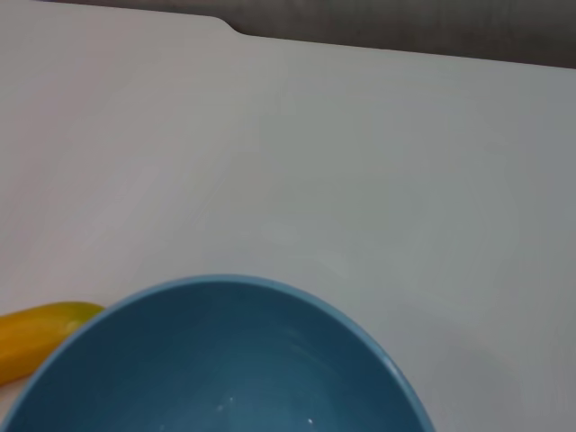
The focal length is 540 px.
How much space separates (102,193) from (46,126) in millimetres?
130

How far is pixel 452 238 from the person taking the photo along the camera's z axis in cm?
34.6

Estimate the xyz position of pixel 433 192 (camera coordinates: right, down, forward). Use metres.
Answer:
(0.095, -0.017, 0.374)

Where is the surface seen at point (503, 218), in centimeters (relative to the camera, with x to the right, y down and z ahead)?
(13.3, 0.1, 34.8)

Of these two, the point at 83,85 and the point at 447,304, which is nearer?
the point at 447,304

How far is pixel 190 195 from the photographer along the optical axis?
0.418 meters

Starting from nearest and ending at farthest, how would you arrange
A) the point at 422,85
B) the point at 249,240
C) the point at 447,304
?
the point at 447,304
the point at 249,240
the point at 422,85

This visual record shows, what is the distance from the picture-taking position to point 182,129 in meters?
0.477

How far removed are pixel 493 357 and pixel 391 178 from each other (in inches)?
5.78

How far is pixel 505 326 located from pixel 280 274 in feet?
0.449

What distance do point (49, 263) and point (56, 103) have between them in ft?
0.700

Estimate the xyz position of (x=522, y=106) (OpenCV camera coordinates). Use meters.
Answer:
(0.171, -0.083, 0.412)

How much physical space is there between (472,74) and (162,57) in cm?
30.9

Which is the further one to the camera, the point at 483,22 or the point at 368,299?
the point at 483,22

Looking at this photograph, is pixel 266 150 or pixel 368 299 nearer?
pixel 368 299

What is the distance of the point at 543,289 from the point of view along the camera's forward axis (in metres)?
0.311

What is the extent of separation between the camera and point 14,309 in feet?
1.240

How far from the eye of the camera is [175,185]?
429 millimetres

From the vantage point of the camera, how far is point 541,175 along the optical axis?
0.366 metres

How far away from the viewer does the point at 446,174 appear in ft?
1.255

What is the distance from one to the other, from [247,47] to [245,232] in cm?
24.4

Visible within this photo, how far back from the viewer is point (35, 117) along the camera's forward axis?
0.534 m

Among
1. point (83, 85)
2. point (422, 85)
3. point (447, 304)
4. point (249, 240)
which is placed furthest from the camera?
point (83, 85)
